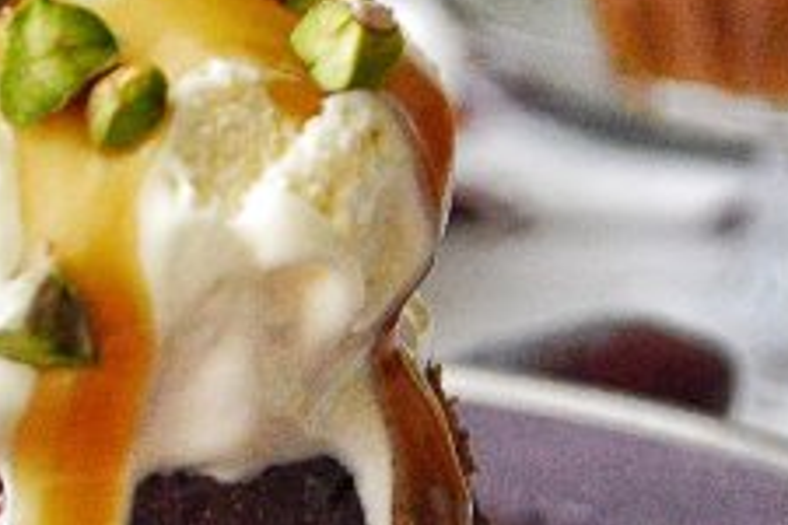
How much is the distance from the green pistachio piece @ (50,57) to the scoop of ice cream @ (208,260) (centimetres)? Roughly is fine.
2 cm
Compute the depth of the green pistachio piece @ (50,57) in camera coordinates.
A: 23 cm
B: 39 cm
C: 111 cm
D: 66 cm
B
